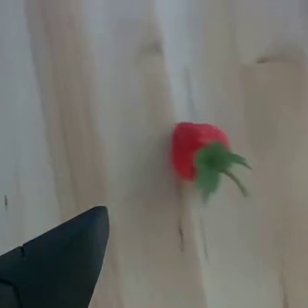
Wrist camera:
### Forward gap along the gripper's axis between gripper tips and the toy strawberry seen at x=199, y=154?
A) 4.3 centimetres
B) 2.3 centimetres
A

